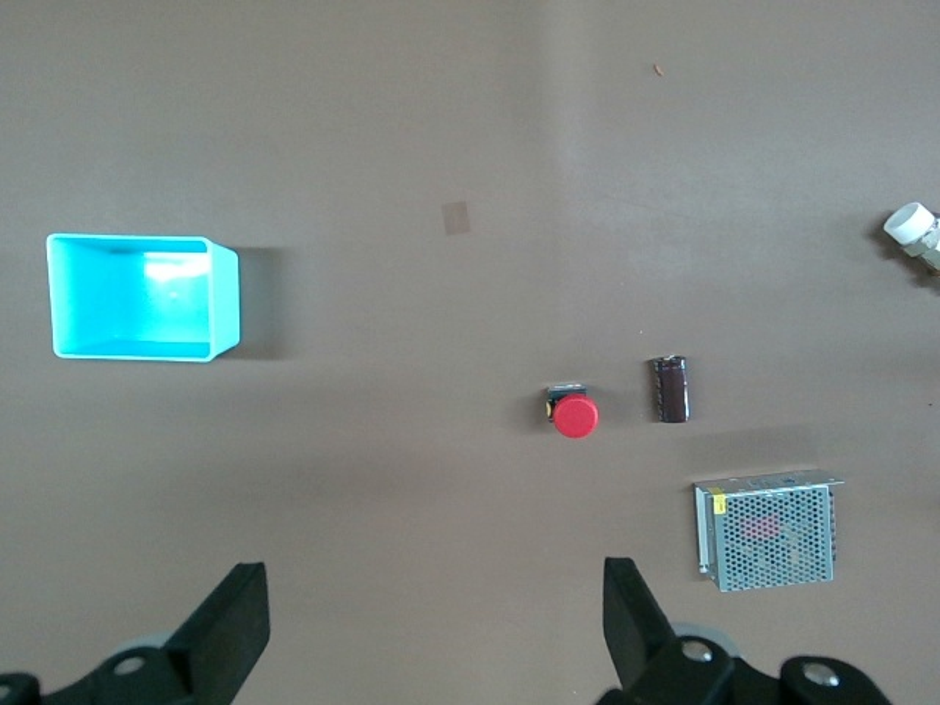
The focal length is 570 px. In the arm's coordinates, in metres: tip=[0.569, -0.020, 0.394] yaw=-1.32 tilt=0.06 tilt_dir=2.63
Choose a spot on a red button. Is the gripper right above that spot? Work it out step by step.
Red button: at (576, 417)
Going straight down, the gripper lands at: (480, 368)
Offset right in the picture ≈ 0.085 m
Offset up in the picture ≈ -0.033 m
Picture right, in the arm's axes = (cos(yaw), sin(yaw)) = (cos(-1.32), sin(-1.32)) = (0.248, -0.969)
Picture up, in the arm's axes = (-sin(yaw), cos(yaw)) = (0.969, 0.248)
Move = offset right * picture right + offset up * picture up = 0.085 * (0.248, -0.969) + (-0.033) * (0.969, 0.248) = (-0.011, -0.091) m
New position = tip + move = (0.569, -0.020) + (-0.011, -0.091) = (0.558, -0.111) m
Length of the move = sqrt((-0.011)^2 + (-0.091)^2) = 0.092 m
Lined up (within 0.02 m)? 0.092 >= 0.02, so no
